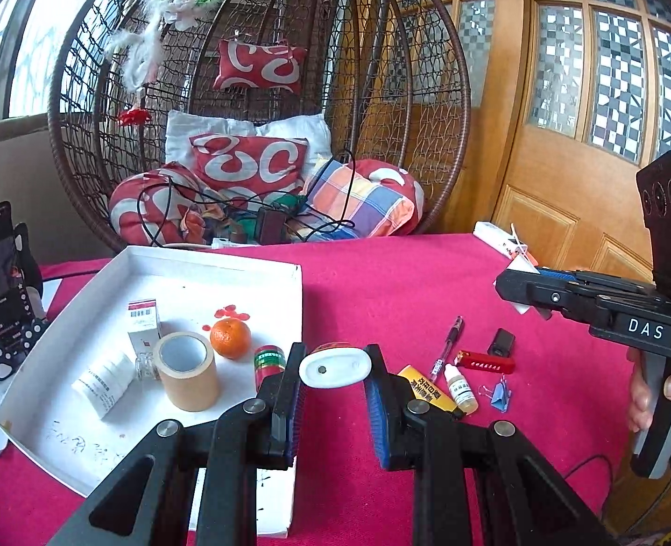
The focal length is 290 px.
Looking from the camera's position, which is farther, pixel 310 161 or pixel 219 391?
pixel 310 161

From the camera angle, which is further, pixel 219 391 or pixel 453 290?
pixel 453 290

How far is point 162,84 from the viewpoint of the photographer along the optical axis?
630 mm

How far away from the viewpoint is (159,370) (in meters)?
0.174

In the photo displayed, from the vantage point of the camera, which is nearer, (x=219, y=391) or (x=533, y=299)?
(x=533, y=299)

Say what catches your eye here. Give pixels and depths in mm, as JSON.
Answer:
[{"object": "tape roll", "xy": [188, 369], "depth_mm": 193}, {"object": "binder clip", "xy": [498, 392], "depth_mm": 252}, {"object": "red box", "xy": [485, 362], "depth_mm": 288}, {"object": "black charger", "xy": [503, 341], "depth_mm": 314}, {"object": "pen", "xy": [448, 341], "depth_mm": 323}, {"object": "mandarin", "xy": [230, 336], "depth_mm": 245}]

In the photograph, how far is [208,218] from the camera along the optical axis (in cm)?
54.1

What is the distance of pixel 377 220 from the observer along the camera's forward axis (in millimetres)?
604

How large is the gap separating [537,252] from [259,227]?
682mm

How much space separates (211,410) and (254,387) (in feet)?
0.148

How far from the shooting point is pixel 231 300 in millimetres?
333

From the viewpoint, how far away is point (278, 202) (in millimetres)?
722

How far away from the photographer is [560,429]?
0.214 metres

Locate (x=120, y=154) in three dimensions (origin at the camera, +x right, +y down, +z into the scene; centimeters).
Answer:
(-53.9, -30.5, 53.1)

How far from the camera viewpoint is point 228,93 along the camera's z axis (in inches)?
32.92

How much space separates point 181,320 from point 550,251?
2.613 feet

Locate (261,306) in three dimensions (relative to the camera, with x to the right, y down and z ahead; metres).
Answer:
(-0.089, 0.039, 0.334)

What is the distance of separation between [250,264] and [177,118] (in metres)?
0.703
